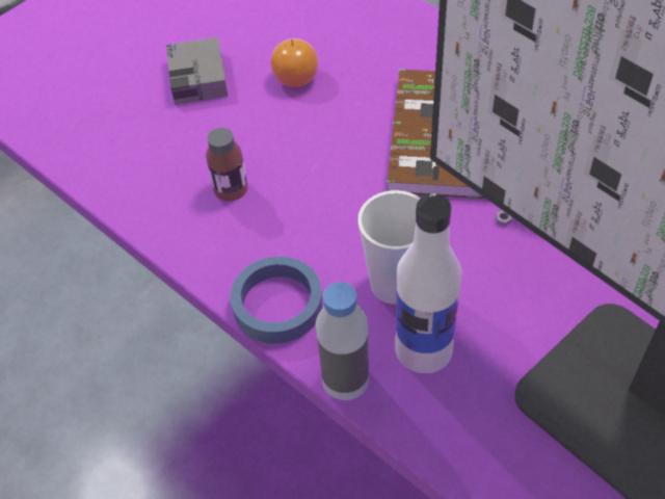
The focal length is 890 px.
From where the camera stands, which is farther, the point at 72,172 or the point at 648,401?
the point at 72,172

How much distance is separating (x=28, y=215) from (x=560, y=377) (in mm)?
1424

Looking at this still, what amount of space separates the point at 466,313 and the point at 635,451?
0.221 meters

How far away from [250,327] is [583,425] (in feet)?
1.143

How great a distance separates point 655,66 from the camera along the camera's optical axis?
24.18 inches

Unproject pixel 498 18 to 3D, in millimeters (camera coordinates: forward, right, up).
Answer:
(704, 130, 182)

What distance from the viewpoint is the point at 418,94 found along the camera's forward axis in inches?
45.06

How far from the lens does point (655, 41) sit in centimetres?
60.2

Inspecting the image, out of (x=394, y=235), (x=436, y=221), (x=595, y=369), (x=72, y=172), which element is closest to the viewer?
(x=436, y=221)

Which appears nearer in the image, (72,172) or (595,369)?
(595,369)

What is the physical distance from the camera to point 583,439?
86.0cm

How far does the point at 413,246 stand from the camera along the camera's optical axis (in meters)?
0.800

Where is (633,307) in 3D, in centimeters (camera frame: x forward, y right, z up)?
(95.9, 32.3, -6.2)

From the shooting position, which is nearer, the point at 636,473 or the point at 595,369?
the point at 636,473

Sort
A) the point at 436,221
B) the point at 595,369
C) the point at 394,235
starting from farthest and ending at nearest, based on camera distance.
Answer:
the point at 394,235 > the point at 595,369 > the point at 436,221

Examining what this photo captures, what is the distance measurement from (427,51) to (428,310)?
0.514 meters

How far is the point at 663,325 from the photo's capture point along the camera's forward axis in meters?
0.789

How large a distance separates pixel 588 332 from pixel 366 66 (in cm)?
48.8

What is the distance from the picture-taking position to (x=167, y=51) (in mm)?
1201

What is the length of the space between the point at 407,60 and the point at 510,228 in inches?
12.27

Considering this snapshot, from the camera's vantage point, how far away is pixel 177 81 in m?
1.164

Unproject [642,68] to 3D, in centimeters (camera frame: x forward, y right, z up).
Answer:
(62.4, 21.6, 12.6)

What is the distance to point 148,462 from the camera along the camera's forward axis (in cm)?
161.5
